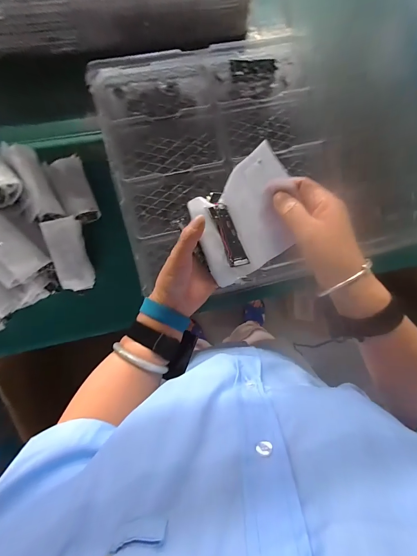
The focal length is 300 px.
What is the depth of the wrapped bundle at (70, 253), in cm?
47.6
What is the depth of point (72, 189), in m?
0.48
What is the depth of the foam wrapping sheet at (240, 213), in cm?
34.0
